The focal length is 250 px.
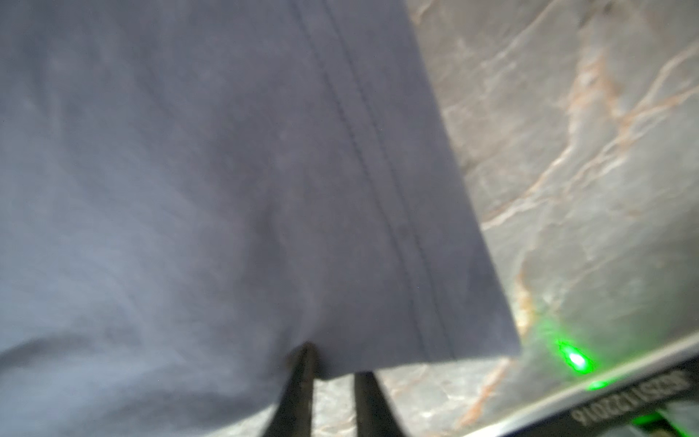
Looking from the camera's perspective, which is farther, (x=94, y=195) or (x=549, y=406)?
(x=549, y=406)

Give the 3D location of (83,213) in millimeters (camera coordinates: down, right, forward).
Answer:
(-2, -73, 71)

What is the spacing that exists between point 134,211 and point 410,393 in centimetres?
12.1

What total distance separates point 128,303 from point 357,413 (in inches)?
3.08

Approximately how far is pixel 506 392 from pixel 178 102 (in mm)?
159

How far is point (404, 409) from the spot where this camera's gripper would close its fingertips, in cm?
4.5

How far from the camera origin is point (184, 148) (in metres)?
0.07

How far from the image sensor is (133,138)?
66mm

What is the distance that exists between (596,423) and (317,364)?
120mm

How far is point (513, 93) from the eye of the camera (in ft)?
0.22

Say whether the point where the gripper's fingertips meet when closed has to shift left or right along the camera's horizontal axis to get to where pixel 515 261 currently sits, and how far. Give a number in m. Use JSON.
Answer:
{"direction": "right", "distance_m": 0.064}

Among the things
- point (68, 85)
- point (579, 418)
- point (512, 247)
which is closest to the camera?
point (68, 85)

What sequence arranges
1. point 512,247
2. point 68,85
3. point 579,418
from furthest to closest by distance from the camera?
point 579,418
point 512,247
point 68,85

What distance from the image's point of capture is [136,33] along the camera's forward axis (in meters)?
0.06

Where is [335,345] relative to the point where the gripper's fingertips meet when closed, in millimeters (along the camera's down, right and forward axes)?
(-7, 1, -5)

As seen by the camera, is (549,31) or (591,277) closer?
(549,31)

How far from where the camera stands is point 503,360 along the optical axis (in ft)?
0.33

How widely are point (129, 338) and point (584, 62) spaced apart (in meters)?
0.16

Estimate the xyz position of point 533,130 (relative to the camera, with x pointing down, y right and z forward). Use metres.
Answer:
(-0.024, 0.057, 0.071)

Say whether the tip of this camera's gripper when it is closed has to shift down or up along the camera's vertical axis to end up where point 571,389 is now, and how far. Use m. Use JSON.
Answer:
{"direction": "down", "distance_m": 0.020}

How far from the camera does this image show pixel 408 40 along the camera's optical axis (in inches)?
2.44

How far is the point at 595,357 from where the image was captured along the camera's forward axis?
0.333ft

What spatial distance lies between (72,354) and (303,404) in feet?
0.27

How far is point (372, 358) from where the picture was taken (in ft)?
0.30

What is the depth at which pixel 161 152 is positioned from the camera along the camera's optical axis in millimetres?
68

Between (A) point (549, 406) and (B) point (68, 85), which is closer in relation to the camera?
(B) point (68, 85)

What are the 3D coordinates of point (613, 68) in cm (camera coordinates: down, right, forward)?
(-3.8, 7.5, 6.6)
